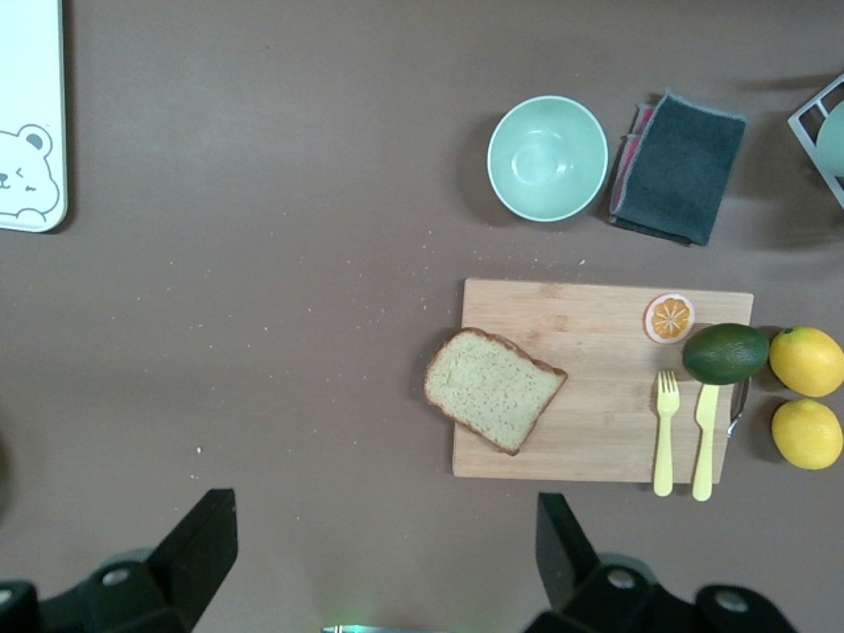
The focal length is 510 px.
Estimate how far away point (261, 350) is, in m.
0.591
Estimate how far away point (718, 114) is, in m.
0.532
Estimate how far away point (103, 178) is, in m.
0.548
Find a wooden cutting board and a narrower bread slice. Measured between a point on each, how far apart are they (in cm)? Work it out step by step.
Wooden cutting board: pixel (594, 434), depth ~ 60.5 cm
Narrower bread slice: pixel (484, 381), depth ~ 56.8 cm
Offset in the image plane ~ 15.1 cm
Depth offset = 60.5 - 56.8 = 3.7 cm
Total distance = sqrt(offset in the image plane**2 + depth offset**2) = sqrt(15.1**2 + 3.7**2) = 15.5 cm
